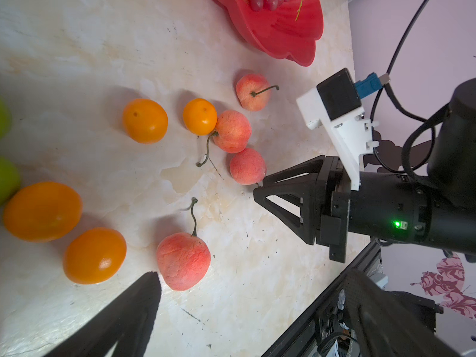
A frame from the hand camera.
What lateral offset separates the red scalloped fruit bowl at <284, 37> from the gripper's fingertips? Use a full sentence.
Answer: The side-to-side move that centers the gripper on the red scalloped fruit bowl is 2.2 inches to the right.
I need the approach-axis distance from the fingertips to the red scalloped fruit bowl. Use a full sentence.
Answer: In the pointing direction, the distance still to close between the jaws and the red scalloped fruit bowl is 11.5 inches.
Tool tip moves 4.1 inches along its heading. Still short of the peach at <247, 162> afterwards?
Answer: yes
How much do I need to move up or down, in my own frame, to center the gripper on the red scalloped fruit bowl? Use a full sentence.
Answer: To bring the jaws onto the red scalloped fruit bowl vertically in the wrist view, the gripper should travel 4.7 inches up.
